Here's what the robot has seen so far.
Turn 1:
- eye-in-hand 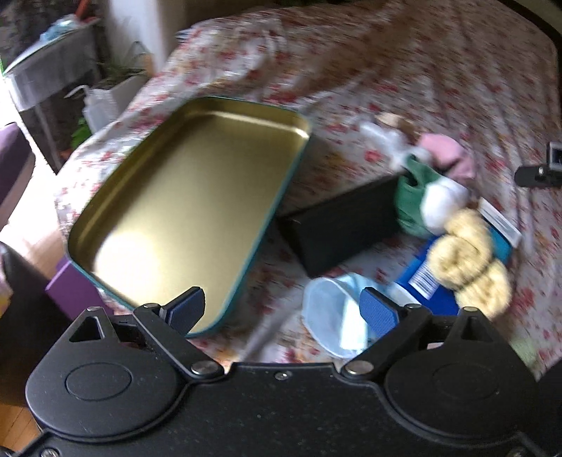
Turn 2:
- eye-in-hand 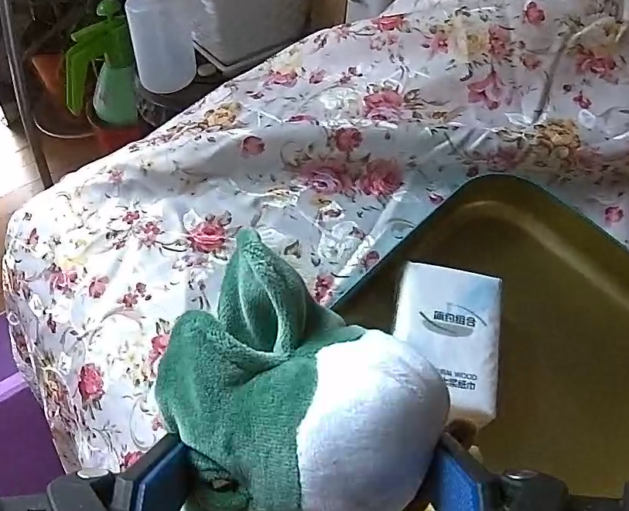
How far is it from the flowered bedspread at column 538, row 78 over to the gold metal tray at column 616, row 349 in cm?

17.3

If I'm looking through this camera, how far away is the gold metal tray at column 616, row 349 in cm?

28.6

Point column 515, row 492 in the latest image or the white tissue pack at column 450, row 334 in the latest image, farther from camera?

white tissue pack at column 450, row 334 in the latest image

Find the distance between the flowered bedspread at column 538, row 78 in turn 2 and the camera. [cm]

33.6

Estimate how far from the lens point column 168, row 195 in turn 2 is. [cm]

34.1

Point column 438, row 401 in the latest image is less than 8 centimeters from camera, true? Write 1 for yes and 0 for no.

0

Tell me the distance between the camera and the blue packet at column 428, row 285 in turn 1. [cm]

20.1

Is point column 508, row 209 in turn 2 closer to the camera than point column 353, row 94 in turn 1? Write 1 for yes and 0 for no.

1

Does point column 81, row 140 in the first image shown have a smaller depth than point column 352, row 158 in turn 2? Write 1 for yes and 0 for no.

0

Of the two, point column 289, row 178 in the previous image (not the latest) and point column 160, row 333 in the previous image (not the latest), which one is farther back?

point column 289, row 178 in the previous image (not the latest)

